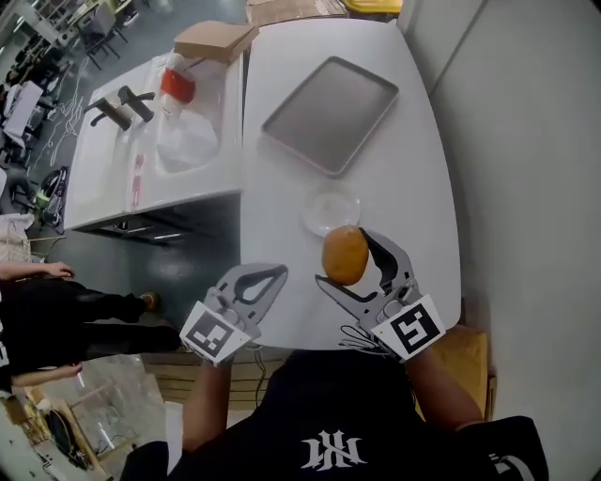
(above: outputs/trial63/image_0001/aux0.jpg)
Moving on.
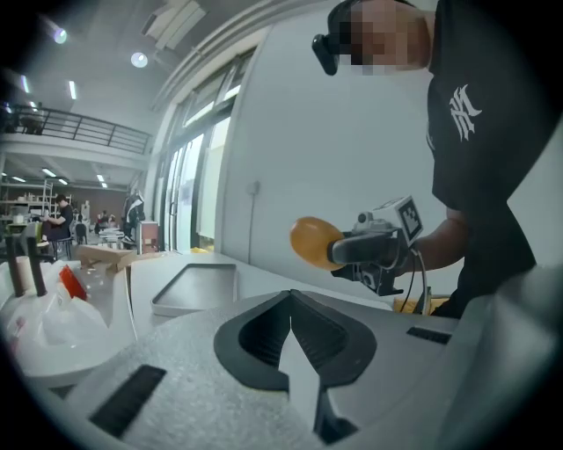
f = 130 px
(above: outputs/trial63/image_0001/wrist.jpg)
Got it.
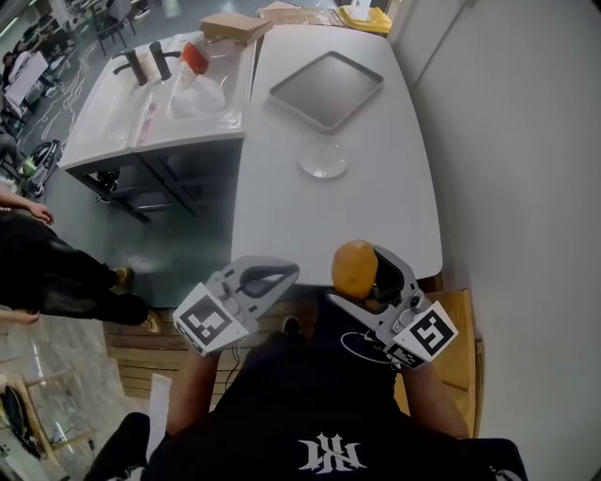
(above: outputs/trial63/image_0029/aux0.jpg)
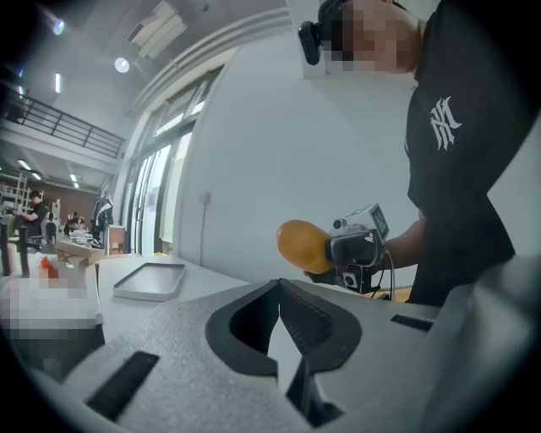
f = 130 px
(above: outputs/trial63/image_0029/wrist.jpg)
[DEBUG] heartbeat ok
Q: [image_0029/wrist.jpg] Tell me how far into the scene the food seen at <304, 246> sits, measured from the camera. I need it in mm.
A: Roughly 150 mm.
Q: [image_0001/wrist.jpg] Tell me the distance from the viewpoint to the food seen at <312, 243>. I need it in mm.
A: Roughly 164 mm.
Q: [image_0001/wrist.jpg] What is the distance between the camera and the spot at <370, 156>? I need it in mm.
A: Roughly 547 mm.
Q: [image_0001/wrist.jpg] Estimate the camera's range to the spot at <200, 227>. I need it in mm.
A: Roughly 1535 mm.
